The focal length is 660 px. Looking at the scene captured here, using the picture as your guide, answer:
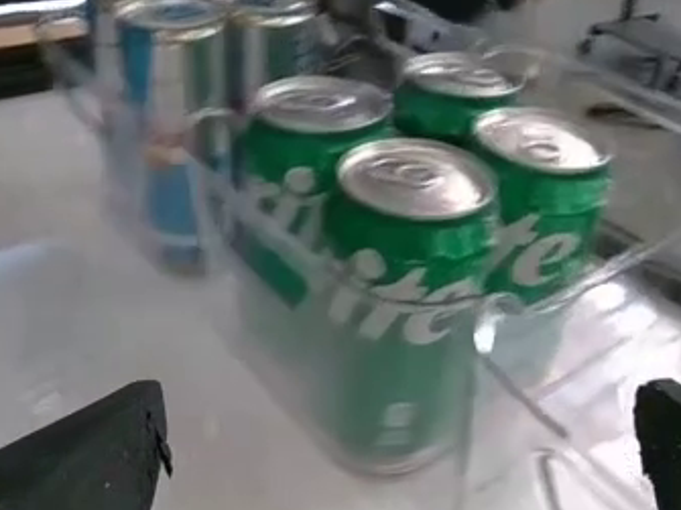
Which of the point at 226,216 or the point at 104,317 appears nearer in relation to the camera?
the point at 226,216

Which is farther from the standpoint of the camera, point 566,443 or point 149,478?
point 566,443

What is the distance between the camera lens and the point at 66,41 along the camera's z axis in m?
0.40

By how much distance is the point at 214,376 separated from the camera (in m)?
0.33

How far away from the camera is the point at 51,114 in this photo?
573mm

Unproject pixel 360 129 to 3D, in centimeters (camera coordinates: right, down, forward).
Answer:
(0.8, -5.1, 27.4)

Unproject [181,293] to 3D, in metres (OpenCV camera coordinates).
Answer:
(-0.092, 0.023, 0.382)

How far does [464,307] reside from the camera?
9.44 inches

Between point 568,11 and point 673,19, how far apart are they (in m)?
0.54

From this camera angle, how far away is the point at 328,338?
254 mm

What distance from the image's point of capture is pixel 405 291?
22.8cm

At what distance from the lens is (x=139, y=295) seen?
378 millimetres

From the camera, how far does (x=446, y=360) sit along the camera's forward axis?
0.824 feet

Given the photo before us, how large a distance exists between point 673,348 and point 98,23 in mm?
361

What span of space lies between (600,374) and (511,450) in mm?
79

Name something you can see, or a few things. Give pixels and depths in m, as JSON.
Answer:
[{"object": "bins", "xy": [405, 415], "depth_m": 0.265}]

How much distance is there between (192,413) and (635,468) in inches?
8.18

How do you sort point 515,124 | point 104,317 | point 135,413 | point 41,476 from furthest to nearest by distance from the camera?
point 104,317 → point 515,124 → point 135,413 → point 41,476
